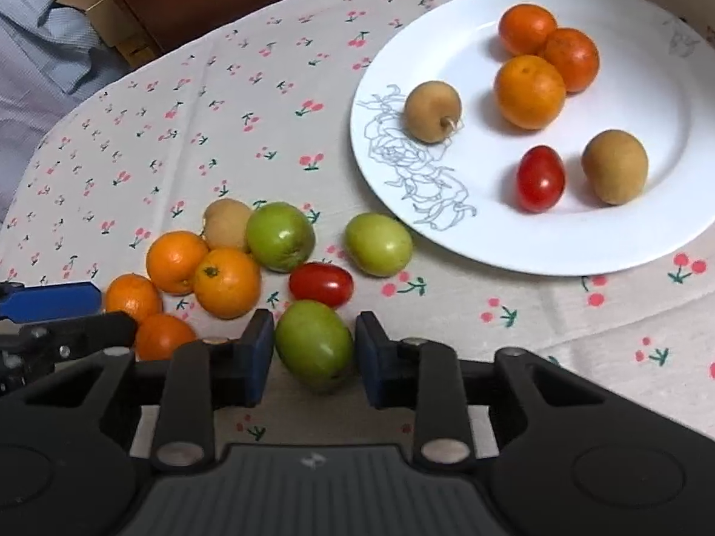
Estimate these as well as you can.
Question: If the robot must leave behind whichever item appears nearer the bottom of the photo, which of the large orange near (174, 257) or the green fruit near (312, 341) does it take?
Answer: the large orange

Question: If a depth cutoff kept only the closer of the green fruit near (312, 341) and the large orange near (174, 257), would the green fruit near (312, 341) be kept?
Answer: yes

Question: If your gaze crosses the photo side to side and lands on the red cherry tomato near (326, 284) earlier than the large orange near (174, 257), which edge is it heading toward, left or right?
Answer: left

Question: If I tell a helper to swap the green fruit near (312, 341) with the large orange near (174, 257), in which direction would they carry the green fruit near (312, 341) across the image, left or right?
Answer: left

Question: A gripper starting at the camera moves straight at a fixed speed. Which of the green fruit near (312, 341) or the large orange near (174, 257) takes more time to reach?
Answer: the large orange

